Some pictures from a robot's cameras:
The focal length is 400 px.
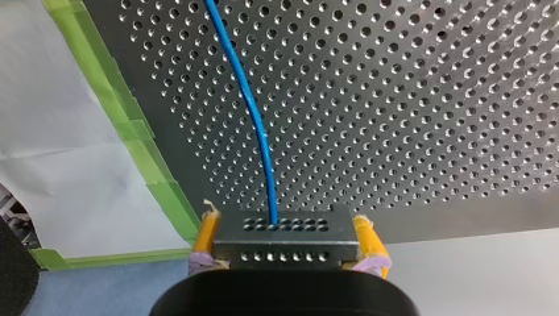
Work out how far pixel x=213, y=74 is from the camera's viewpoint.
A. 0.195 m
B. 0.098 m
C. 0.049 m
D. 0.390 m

D

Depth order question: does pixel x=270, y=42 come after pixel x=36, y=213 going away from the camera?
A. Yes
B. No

B

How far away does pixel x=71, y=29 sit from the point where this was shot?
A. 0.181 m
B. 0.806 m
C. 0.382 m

C

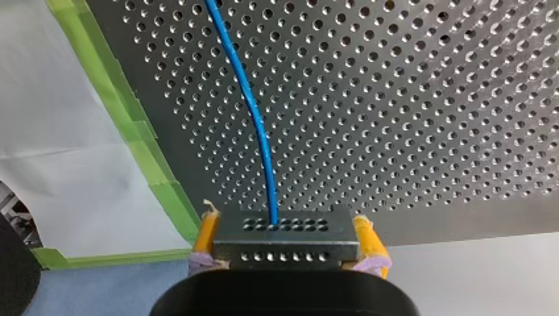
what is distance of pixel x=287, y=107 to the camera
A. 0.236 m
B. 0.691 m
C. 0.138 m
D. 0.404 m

D

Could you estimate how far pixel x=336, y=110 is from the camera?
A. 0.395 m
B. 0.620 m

A

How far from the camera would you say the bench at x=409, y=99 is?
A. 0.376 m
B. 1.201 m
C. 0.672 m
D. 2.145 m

A

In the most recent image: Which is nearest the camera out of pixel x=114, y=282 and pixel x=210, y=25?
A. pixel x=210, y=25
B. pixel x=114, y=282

A

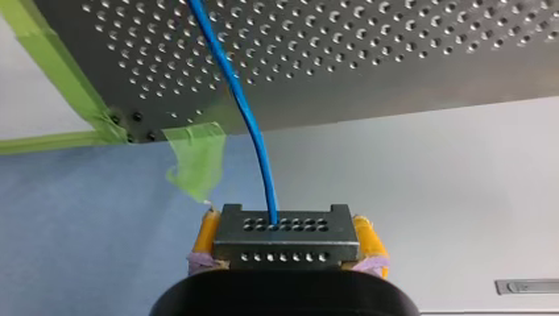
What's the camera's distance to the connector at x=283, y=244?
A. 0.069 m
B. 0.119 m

B

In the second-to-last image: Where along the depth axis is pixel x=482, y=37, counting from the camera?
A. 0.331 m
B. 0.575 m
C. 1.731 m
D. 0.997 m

A

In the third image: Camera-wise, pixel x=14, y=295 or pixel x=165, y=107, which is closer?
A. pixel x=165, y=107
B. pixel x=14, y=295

A

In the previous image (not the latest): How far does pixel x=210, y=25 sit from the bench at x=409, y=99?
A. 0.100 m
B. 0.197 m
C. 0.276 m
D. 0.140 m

B

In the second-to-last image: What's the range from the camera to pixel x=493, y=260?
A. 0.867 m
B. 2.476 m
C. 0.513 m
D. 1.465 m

C

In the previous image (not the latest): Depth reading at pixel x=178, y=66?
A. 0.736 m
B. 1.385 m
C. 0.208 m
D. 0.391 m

D

